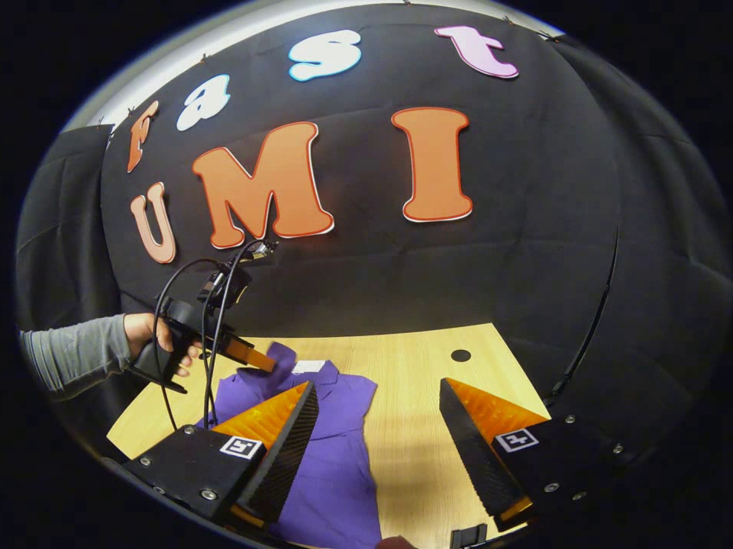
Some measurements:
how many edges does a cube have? a cube has 12 edges.
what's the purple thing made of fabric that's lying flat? a shirt with a collar
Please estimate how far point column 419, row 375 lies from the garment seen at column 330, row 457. roughly 0.316 metres
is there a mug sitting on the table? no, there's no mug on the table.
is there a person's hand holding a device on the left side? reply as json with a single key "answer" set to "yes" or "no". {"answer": "yes"}
